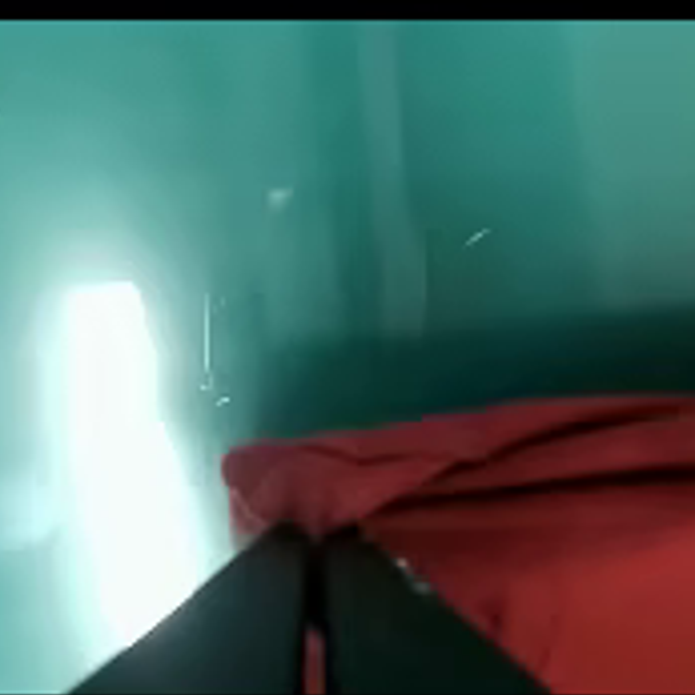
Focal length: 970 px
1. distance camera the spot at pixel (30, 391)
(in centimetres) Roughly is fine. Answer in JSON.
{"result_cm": 37}
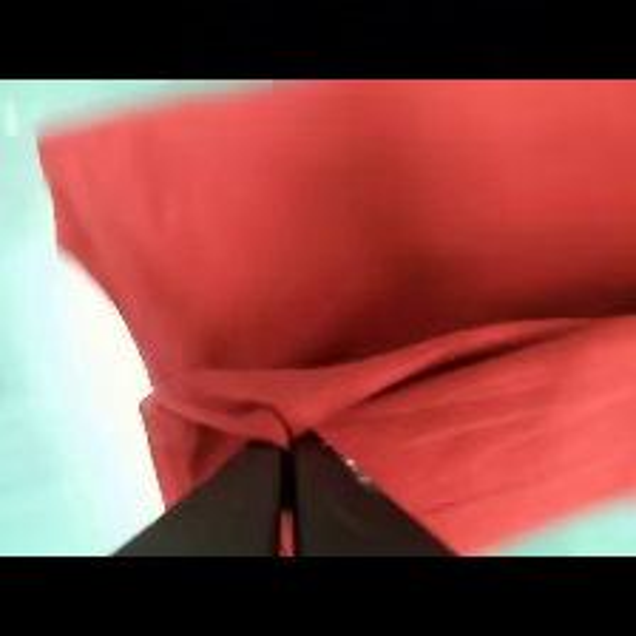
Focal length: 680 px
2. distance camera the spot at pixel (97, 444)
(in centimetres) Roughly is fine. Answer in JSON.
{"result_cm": 27}
